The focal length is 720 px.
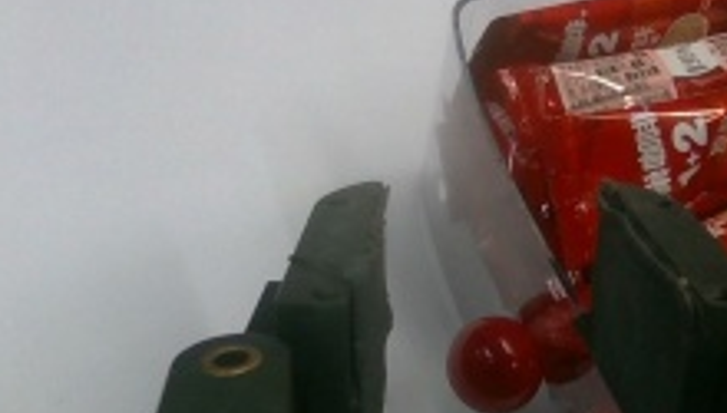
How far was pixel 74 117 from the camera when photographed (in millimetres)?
174

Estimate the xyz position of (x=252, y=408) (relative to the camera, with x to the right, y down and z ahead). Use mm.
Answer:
(-9, 17, 63)

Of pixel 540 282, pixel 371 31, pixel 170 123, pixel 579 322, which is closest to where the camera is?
pixel 579 322

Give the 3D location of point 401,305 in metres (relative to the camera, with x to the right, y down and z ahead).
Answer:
(0.009, 0.023, 0.166)

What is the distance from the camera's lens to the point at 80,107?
0.576ft

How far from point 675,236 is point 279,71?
0.13m

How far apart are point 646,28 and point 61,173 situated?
0.430 ft

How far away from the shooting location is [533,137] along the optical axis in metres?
0.13

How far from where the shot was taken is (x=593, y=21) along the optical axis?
0.456ft

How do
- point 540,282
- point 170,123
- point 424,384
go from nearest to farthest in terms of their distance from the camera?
point 540,282, point 424,384, point 170,123

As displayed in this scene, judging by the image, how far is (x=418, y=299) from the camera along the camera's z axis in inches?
6.61

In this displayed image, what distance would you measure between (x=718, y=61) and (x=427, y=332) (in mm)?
86

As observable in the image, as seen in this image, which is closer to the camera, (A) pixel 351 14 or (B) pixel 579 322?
(B) pixel 579 322

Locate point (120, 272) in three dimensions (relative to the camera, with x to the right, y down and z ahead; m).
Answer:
(-0.051, 0.014, 0.156)

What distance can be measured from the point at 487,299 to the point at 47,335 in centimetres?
9.5

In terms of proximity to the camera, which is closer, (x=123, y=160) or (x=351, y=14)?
(x=123, y=160)

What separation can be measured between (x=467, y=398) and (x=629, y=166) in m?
0.05

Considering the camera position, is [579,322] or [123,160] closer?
[579,322]

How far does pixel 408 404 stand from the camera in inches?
6.06

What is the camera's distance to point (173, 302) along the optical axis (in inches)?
6.11

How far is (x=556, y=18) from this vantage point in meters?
0.14

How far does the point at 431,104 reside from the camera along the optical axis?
200 millimetres

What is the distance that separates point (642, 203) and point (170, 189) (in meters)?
0.11
